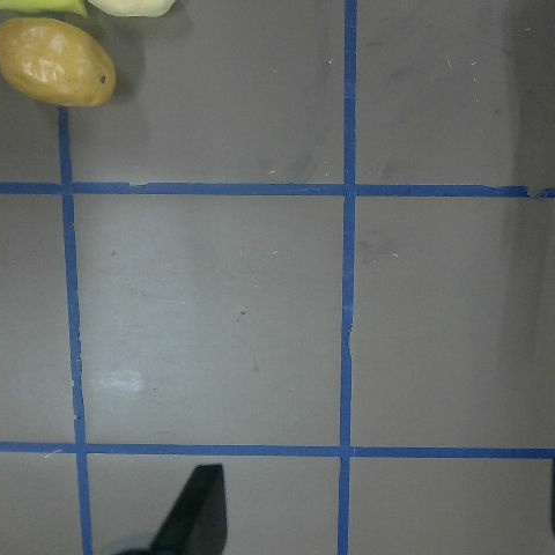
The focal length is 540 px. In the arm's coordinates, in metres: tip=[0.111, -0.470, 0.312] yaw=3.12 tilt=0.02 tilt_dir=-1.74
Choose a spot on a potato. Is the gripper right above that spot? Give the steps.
Potato: pixel (50, 60)
Spot straight below the gripper: (360, 315)
Gap right in the picture ~ -0.225 m
Gap up in the picture ~ 0.206 m
Picture right, in the arm's axes = (cos(yaw), sin(yaw)) = (cos(3.12), sin(3.12)) = (-1.000, 0.022)
Picture up, in the arm's axes = (-sin(yaw), cos(yaw)) = (-0.022, -1.000)
Move = gap right * picture right + gap up * picture up = -0.225 * (-1.000, 0.022) + 0.206 * (-0.022, -1.000) = (0.220, -0.211) m
Target = tip + move = (0.111, -0.470) + (0.220, -0.211) = (0.331, -0.681) m
Length of the move = sqrt(0.220**2 + (-0.211)**2) = 0.305 m
Lined up (within 0.02 m)? 0.305 >= 0.02, so no
